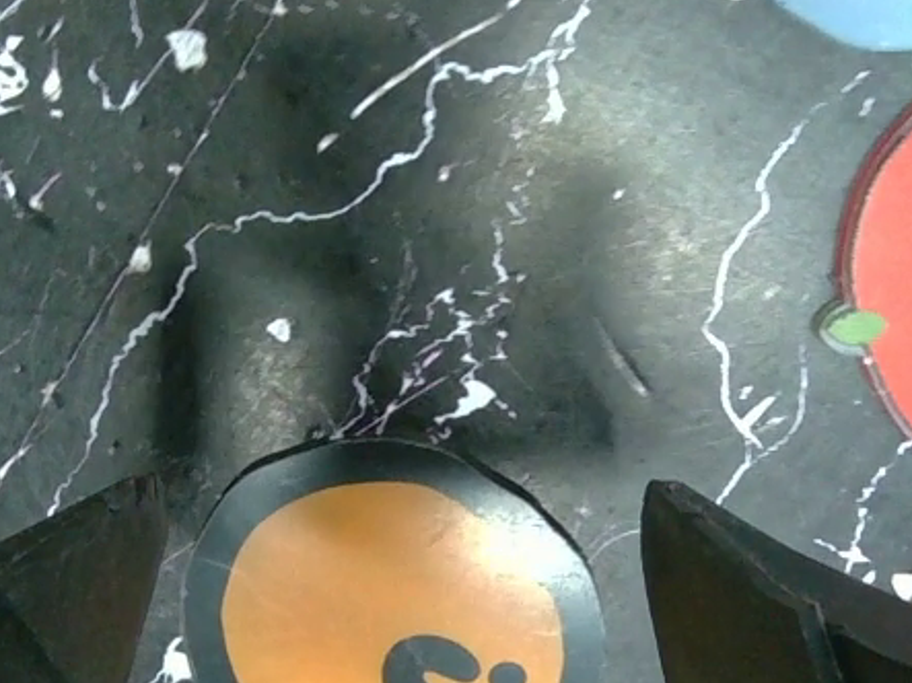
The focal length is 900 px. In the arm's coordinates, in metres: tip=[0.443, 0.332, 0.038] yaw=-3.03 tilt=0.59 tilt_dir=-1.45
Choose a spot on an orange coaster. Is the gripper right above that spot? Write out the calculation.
Orange coaster: at (392, 657)
Where the gripper would land: (399, 458)
Error right in the picture ~ -0.003 m
Error up in the picture ~ -0.044 m
Picture right, in the arm's axes = (cos(yaw), sin(yaw)) = (cos(-3.03), sin(-3.03)) = (-0.994, -0.111)
Picture up, in the arm's axes = (-sin(yaw), cos(yaw)) = (0.111, -0.994)
Move = error right * picture right + error up * picture up = -0.003 * (-0.994, -0.111) + (-0.044) * (0.111, -0.994) = (-0.002, 0.044) m
New position = tip + move = (0.443, 0.332) + (-0.002, 0.044) = (0.441, 0.376) m
Length of the move = sqrt((-0.002)**2 + 0.044**2) = 0.044 m
Lined up (within 0.02 m)? 0.044 >= 0.02, so no
